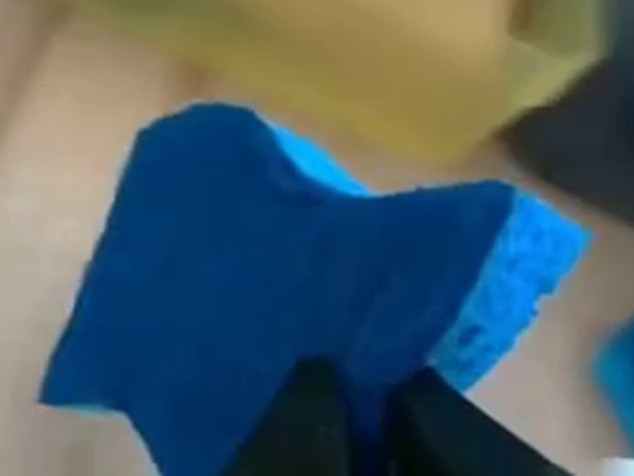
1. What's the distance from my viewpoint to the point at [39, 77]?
24.0 cm
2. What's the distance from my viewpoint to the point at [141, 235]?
15.3 cm
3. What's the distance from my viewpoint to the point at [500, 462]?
7.5 cm
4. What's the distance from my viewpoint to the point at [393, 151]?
28.2 cm
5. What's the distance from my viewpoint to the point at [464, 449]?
7.8 cm
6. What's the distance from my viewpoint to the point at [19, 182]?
22.2 cm
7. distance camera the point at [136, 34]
26.2 cm
